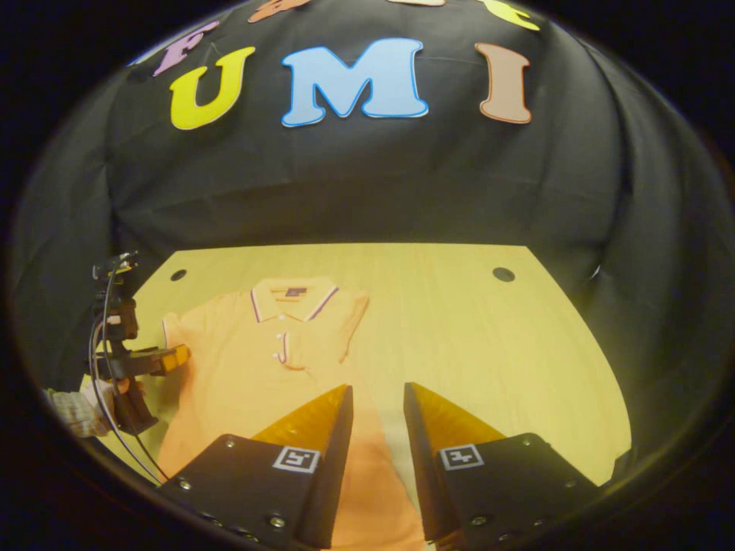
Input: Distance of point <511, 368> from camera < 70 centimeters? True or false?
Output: True.
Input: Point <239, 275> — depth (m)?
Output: Around 0.539 meters.
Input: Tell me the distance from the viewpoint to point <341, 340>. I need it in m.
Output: 0.350 meters or so.
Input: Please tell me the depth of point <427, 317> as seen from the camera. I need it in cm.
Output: Approximately 40.1 centimeters.
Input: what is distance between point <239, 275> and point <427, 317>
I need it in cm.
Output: My estimate is 44.4 centimeters.
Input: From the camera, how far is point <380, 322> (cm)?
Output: Roughly 39.8 centimeters from the viewpoint.
